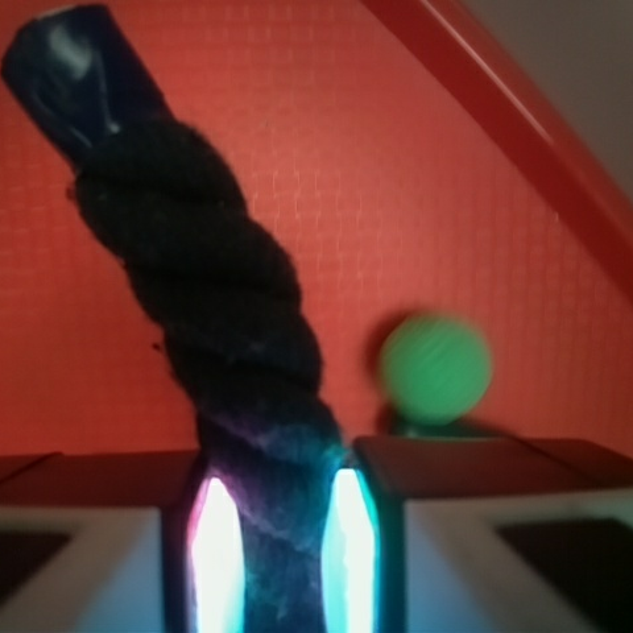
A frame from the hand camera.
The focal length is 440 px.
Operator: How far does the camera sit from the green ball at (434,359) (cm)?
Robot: 18.6
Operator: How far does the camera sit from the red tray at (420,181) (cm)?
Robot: 17.7
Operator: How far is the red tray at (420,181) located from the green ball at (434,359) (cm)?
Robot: 7.5
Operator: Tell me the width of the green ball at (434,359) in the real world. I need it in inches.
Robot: 2.0
